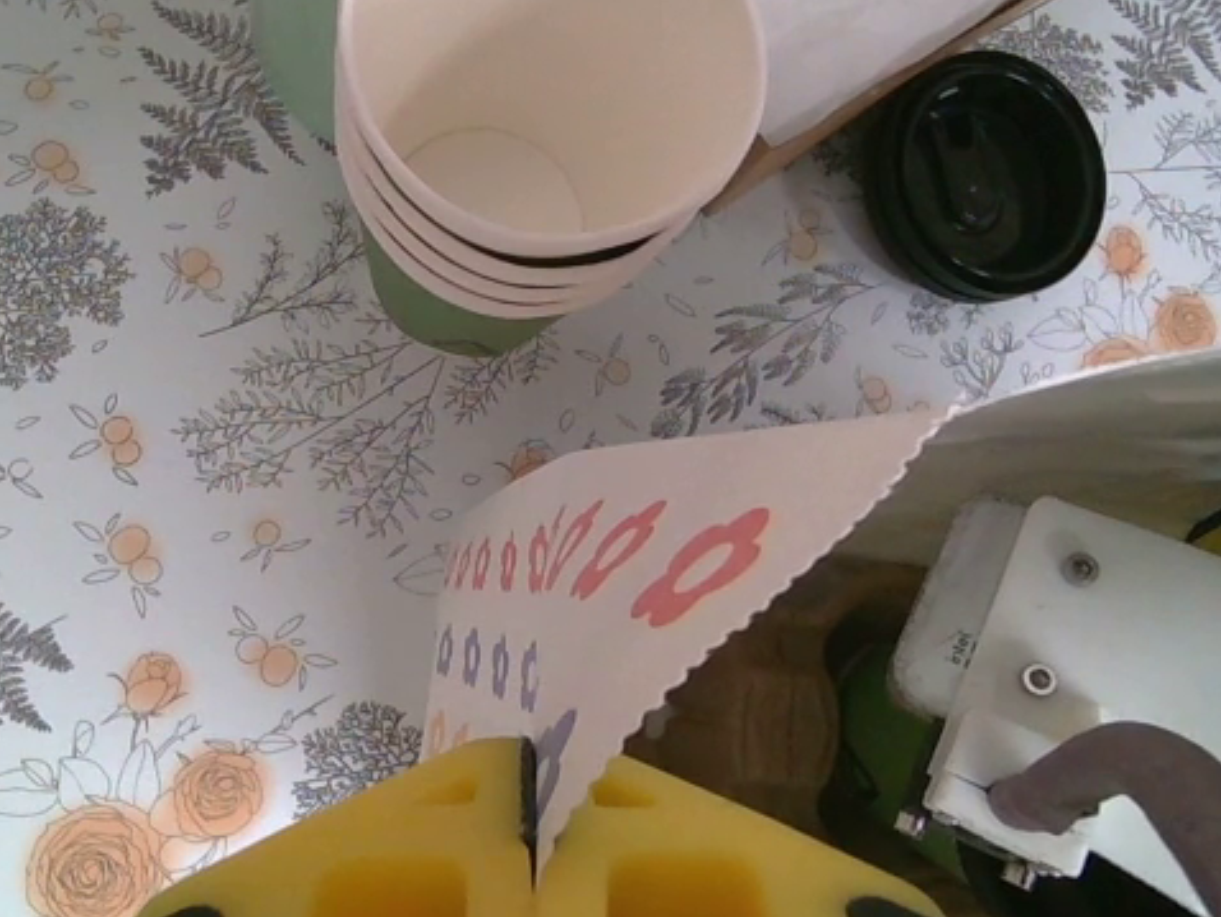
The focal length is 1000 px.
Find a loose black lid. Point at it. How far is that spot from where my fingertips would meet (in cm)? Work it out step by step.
Where the fingertips would meet: at (533, 792), depth ≈ 9.4 cm
Loose black lid: at (984, 172), depth ≈ 37.4 cm
Forward = object depth - fingertip depth = 37.4 - 9.4 = 28.0 cm
Right of the fingertips ≈ 17.6 cm
Down from the fingertips ≈ -13.1 cm
Total distance = √(forward² + right² + down²) = √(28.0² + 17.6² + (-13.1)²) = 35.6 cm
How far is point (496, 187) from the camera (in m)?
0.293
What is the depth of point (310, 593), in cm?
32.5
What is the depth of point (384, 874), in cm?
7.1
